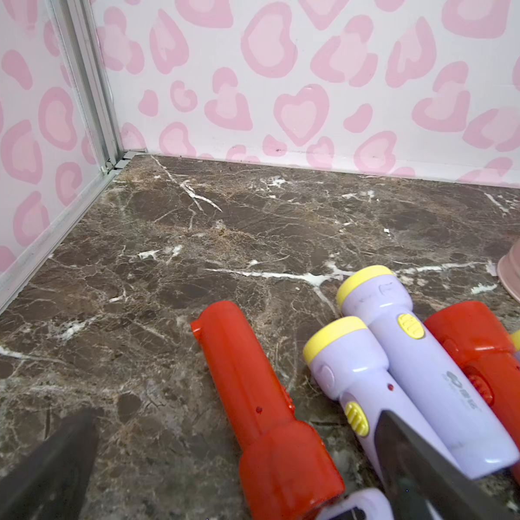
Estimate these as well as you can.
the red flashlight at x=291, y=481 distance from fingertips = 59 mm
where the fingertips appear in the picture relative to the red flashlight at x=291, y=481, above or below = above
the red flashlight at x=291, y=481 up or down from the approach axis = down
